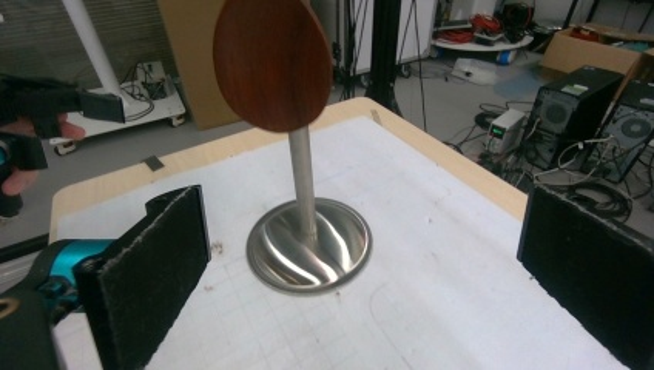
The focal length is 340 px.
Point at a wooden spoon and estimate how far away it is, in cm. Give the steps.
Pixel: (270, 50)
Edge pixels: (215, 66), (330, 66)
Size in the image = 330 - 215 = 115 px
Real size ≈ 7.0 cm
Depth = focal length × real size / size in the image = 340 × 7.0 / 115 = 20.7 cm
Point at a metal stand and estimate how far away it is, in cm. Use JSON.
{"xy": [309, 241], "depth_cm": 39.2}
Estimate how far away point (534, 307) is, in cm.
32.5
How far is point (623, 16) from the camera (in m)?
2.410
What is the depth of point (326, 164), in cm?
52.2
